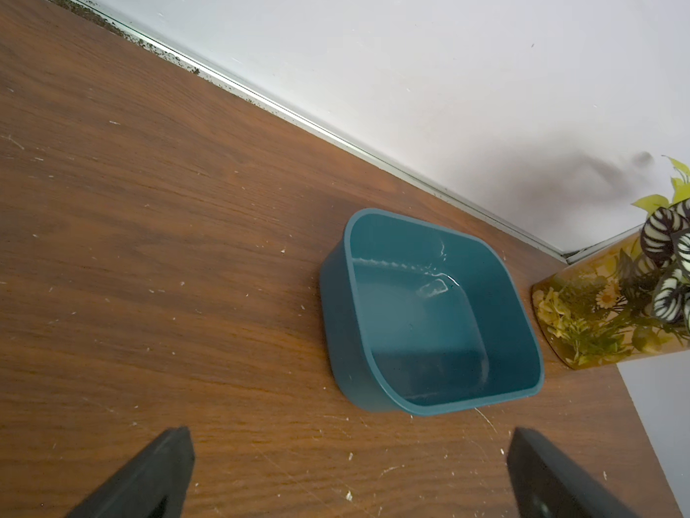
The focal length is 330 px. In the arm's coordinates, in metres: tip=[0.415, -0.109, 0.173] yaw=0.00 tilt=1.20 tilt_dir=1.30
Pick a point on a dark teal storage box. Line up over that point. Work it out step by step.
Dark teal storage box: at (433, 346)
Going straight down, the gripper lands at: (195, 476)
Error right in the picture ≈ 0.218 m
Error up in the picture ≈ 0.117 m
Picture right, in the arm's axes = (cos(yaw), sin(yaw)) = (cos(0.00), sin(0.00)) = (1.000, 0.000)
Picture up, in the arm's axes = (-sin(yaw), cos(yaw)) = (0.000, 1.000)
Move = error right × picture right + error up × picture up = 0.218 × (1.000, 0.000) + 0.117 × (0.000, 1.000) = (0.218, 0.117) m
Goal = tip + move = (0.415, -0.109) + (0.218, 0.117) = (0.633, 0.008) m
Length of the move = √(0.218² + 0.117²) = 0.247 m
Lined up before moving (within 0.02 m)? 0.247 ≥ 0.02, so no
